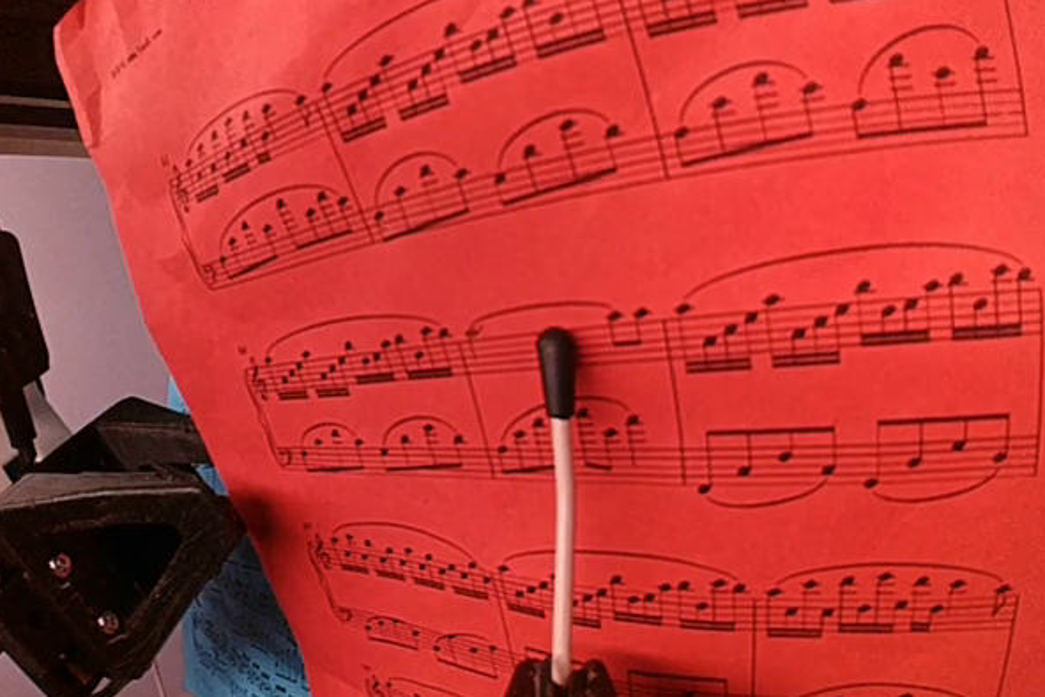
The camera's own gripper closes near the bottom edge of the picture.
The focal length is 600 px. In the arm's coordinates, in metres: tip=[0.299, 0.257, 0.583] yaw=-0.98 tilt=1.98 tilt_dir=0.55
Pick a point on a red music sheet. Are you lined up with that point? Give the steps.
Red music sheet: pixel (794, 176)
Where the gripper would land if lowered straight down: (563, 683)
Error right in the image ≈ 0.038 m
Error up in the image ≈ -0.022 m, ignoring height (the point only appears above the landing spot because of the viewpoint)
Image right, in the arm's axes = (cos(yaw), sin(yaw)) = (cos(-0.98), sin(-0.98)) = (0.557, -0.830)
Image up, in the arm's axes = (-sin(yaw), cos(yaw)) = (0.830, 0.557)
Move = error right · image right + error up · image up = 0.038 · (0.557, -0.830) + (-0.022) · (0.830, 0.557) = (0.003, -0.044) m
Goal = tip + move = (0.299, 0.257) + (0.003, -0.044) = (0.302, 0.213) m
Distance to move = √(0.003² + (-0.044)²) = 0.044 m
Lined up (within 0.02 m)? 0.044 ≥ 0.02, so no
